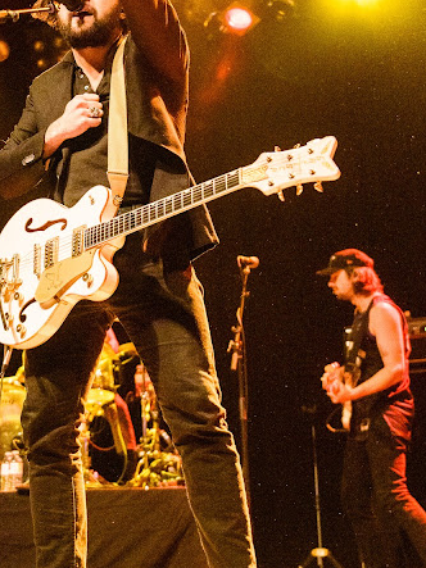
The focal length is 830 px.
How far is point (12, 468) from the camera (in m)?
5.863
